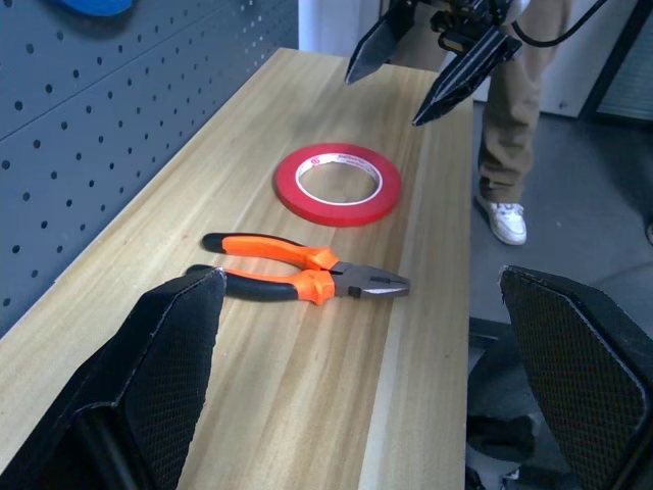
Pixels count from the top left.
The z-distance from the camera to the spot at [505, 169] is 122 centimetres.
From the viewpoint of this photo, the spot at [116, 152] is 32 centimetres away.
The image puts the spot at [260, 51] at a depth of 55 centimetres.
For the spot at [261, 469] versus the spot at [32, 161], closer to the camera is the spot at [261, 469].
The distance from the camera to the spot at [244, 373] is 24 centimetres.
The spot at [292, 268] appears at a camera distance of 30 centimetres.
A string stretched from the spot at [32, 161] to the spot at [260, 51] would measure 38 centimetres.
